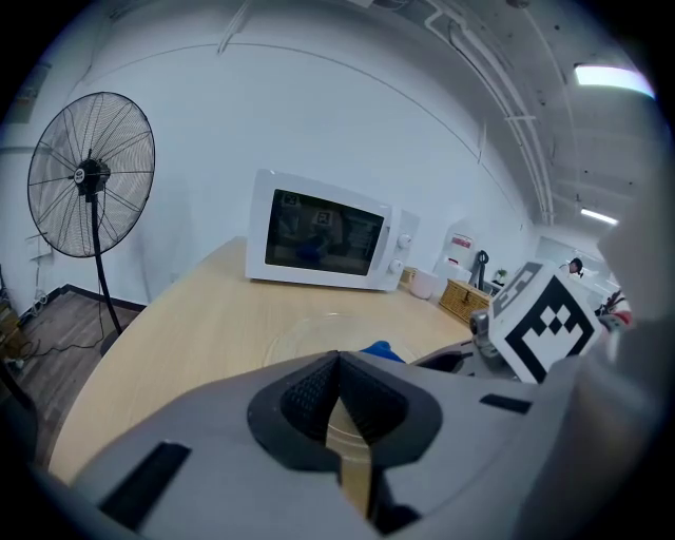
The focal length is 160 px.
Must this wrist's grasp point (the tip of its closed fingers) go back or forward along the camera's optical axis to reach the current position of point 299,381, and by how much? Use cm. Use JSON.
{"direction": "back", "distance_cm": 4.1}

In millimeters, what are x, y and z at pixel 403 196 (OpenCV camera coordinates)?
(528, -603, 1151)

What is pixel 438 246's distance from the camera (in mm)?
1471

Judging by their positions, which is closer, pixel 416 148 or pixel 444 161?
pixel 416 148

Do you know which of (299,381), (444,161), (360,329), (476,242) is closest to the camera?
(299,381)

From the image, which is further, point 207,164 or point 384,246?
point 207,164

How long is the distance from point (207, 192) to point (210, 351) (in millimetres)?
1039

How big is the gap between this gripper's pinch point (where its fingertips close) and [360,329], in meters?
0.195

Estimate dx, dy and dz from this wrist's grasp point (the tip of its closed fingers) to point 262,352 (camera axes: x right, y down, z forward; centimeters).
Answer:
(-10.9, 5.5, 7.9)

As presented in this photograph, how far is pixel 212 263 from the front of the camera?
40.4 cm

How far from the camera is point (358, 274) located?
17.12 inches

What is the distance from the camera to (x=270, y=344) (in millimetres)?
208

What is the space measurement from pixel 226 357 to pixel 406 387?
0.208 metres

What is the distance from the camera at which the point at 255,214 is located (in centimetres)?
30.1

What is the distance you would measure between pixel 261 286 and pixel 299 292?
9.2cm

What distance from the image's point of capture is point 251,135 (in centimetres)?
70.9

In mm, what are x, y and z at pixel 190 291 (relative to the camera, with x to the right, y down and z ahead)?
(-298, 40, 255)

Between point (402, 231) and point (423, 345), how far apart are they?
295mm

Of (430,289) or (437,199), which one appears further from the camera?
(437,199)

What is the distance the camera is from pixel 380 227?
400 mm

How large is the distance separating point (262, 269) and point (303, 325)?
17.2 cm

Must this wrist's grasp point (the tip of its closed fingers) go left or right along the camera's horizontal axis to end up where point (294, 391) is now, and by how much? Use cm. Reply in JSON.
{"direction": "left", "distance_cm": 2.8}

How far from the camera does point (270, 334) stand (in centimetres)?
22.5

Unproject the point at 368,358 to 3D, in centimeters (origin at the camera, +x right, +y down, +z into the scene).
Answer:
(2.1, 5.7, 9.6)

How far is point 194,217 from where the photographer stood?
0.773 meters

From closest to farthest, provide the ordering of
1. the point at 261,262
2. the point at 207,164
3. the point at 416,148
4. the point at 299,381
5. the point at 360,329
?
the point at 299,381, the point at 360,329, the point at 261,262, the point at 207,164, the point at 416,148

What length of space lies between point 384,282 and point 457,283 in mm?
279
